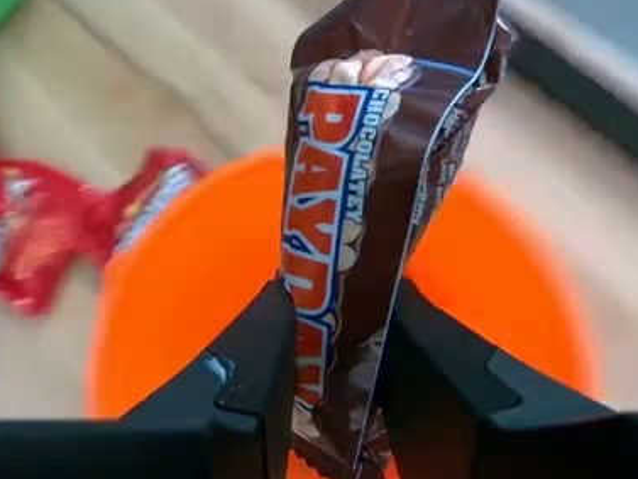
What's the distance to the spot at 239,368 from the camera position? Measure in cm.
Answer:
about 7.0 cm
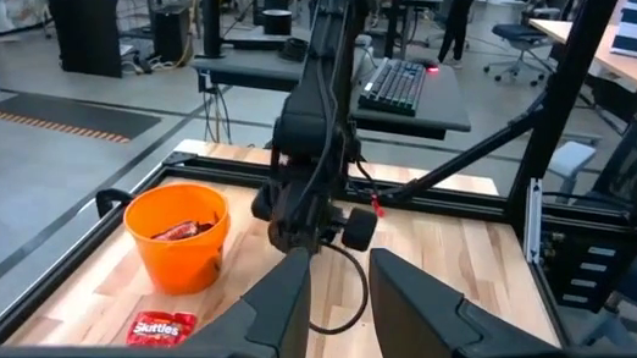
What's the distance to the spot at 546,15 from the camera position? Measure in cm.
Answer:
about 415.8 cm
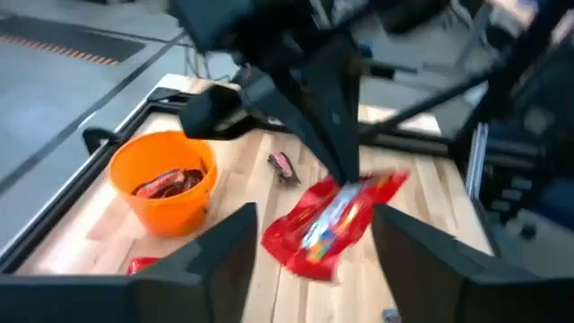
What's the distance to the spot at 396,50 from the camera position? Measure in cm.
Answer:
about 100.5 cm
